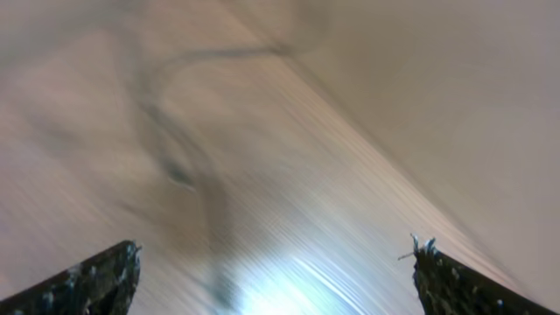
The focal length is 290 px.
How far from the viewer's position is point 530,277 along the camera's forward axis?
347 millimetres

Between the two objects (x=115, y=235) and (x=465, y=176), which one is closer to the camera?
(x=115, y=235)

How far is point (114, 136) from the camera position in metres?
0.306

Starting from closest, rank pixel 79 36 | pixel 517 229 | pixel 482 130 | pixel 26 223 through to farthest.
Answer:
pixel 26 223
pixel 79 36
pixel 517 229
pixel 482 130

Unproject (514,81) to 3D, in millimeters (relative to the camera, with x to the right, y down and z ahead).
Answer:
(345, -113, 416)

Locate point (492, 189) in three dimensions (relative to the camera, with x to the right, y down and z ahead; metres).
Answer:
(0.278, 0.041, 0.370)

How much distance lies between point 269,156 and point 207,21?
19.7 centimetres

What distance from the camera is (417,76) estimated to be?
15.95 inches

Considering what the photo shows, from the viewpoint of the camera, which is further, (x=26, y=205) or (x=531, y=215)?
(x=531, y=215)

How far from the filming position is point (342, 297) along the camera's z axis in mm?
310

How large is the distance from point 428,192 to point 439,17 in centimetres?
27.9

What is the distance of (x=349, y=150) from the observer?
361 mm

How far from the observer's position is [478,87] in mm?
412

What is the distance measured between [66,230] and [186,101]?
18.0 cm

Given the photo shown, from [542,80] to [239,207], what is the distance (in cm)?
47.6

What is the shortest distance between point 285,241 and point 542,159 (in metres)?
0.377

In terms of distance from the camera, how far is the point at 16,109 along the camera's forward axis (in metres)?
0.294

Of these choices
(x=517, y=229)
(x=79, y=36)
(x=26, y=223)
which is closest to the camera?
(x=26, y=223)

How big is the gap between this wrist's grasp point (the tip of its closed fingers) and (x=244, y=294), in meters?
0.225

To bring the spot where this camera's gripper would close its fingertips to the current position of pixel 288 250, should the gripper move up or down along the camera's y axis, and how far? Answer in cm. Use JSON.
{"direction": "down", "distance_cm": 6.8}

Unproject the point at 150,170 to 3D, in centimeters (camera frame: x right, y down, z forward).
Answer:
(-14.1, 1.3, 30.5)

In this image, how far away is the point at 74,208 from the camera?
28.0 centimetres

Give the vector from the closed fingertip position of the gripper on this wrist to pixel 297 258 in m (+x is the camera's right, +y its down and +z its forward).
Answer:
(0.020, 0.076, 0.216)

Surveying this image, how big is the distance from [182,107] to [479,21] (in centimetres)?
46.1

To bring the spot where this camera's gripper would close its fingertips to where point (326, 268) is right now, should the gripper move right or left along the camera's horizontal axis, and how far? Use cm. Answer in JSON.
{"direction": "right", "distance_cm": 5.2}

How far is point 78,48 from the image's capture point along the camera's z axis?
325mm

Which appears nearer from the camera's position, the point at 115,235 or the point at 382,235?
the point at 115,235
